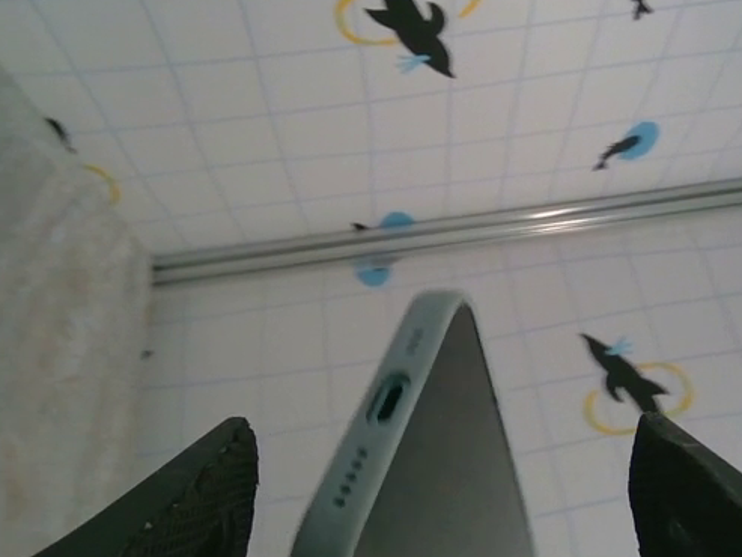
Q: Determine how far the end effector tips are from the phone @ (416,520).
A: 25 millimeters
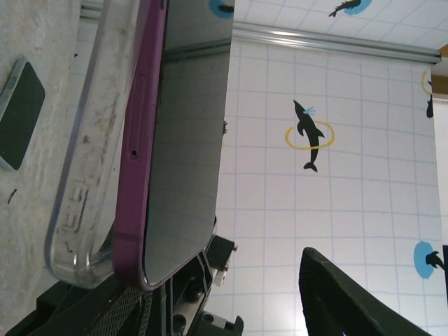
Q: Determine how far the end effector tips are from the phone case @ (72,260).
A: 49 millimeters
